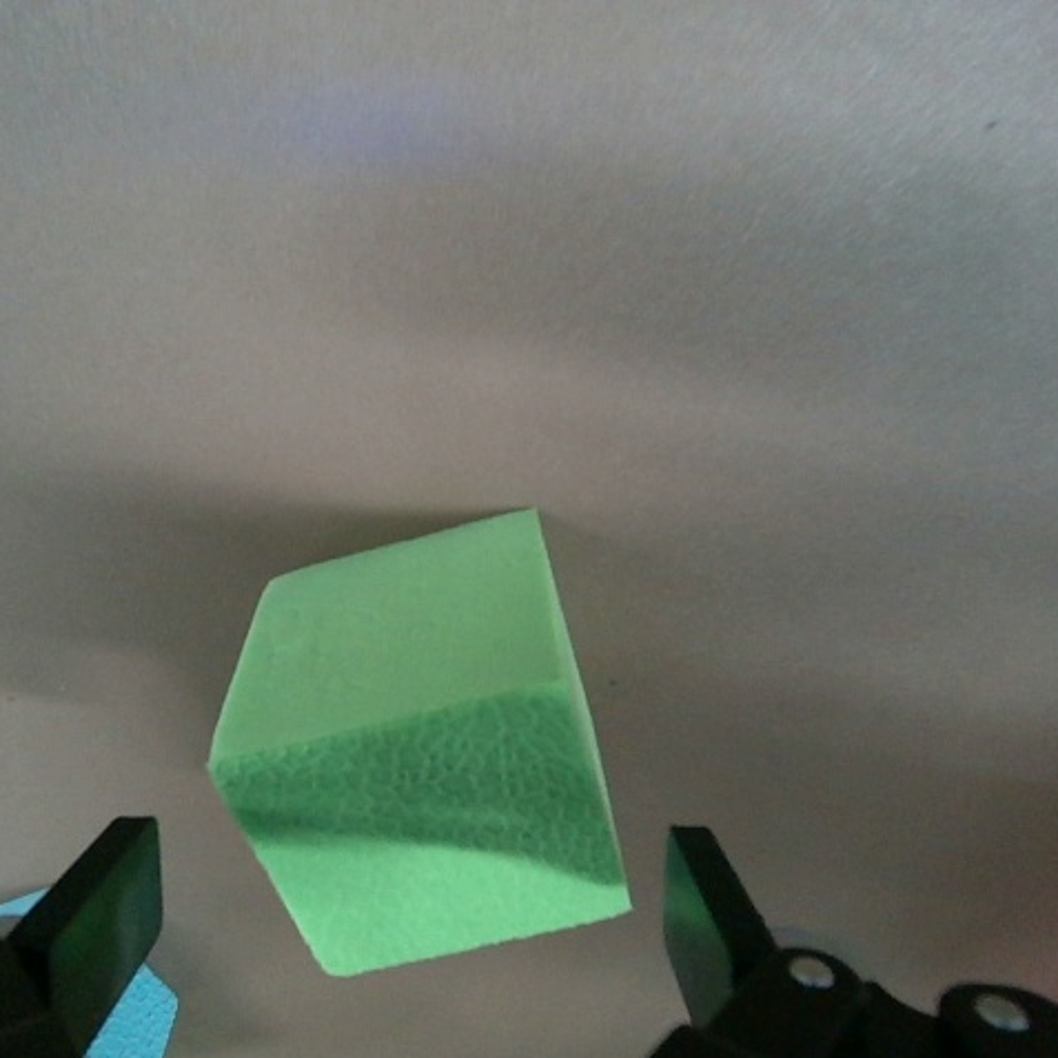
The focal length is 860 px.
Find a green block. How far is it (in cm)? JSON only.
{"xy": [404, 755], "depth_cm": 13.4}
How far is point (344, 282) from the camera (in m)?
0.160
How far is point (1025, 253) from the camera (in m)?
0.159
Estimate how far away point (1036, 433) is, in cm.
17.7
